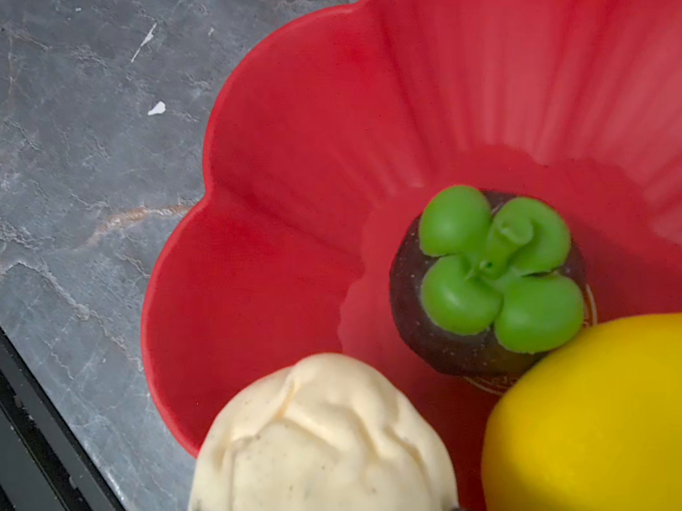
Q: Find the distance between the surface at (x=209, y=219) and the camera. Give it in cm. Number only.
A: 15.7
Q: Tell which is farther away: the surface at (x=241, y=158) or the surface at (x=181, y=147).
A: surface at (x=181, y=147)
Q: distance camera the surface at (x=14, y=418)
Give it in cm. Number only.
A: 20.3
